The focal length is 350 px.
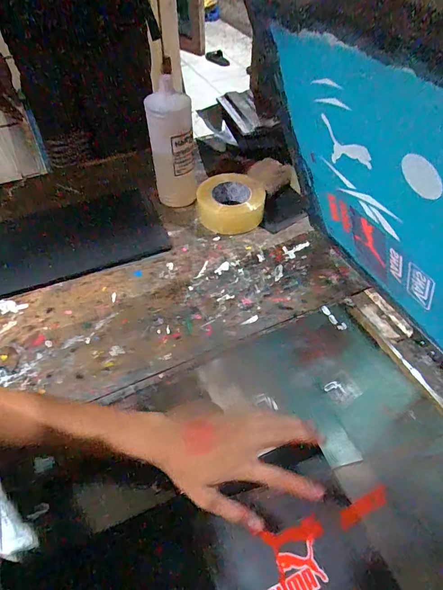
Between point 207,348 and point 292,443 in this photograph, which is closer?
point 292,443

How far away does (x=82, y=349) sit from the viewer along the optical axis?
1.766 ft

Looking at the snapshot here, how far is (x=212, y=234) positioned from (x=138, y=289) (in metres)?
0.188

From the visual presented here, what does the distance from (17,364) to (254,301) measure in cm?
37.5

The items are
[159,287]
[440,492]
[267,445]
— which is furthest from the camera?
[159,287]

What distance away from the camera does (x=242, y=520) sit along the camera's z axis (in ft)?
1.186

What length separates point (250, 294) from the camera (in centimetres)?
60.8

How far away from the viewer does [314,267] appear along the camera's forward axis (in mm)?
640

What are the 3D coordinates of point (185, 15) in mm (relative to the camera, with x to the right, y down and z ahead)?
(-149, -1164, 1474)

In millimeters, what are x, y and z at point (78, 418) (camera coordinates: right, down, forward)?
(-156, 136, 388)

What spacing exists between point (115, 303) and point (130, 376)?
0.447 ft

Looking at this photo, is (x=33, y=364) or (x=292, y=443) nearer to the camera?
(x=292, y=443)

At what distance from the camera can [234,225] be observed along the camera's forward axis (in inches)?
27.16

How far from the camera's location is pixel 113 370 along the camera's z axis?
0.517m

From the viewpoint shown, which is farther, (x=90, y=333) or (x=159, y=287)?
(x=159, y=287)

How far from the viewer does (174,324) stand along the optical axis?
569 millimetres

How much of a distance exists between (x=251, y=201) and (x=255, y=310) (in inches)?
8.88

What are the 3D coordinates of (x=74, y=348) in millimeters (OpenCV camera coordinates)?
(-223, 81, 540)

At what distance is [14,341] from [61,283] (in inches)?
4.78

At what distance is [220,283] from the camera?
2.035ft

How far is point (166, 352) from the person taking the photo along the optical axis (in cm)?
53.7

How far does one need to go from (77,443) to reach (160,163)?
49.5 cm

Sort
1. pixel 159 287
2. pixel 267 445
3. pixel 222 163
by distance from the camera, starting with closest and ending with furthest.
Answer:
pixel 267 445 < pixel 159 287 < pixel 222 163
